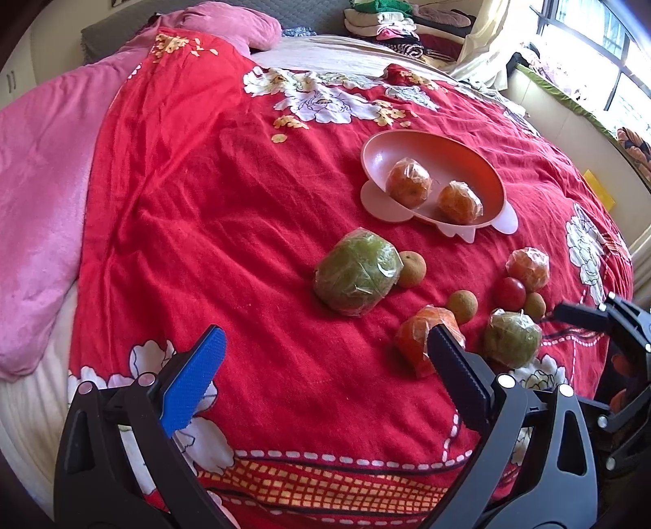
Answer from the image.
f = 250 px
**Question:** width check, the plastic-wrapped green fruit @ (360, 270) vs 0.02 m: is it wider
Answer yes or no.
**Answer:** Yes

**Question:** Which one's further back, the red bedspread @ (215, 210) or the plastic-wrapped green fruit @ (360, 270)?
**Answer:** The red bedspread

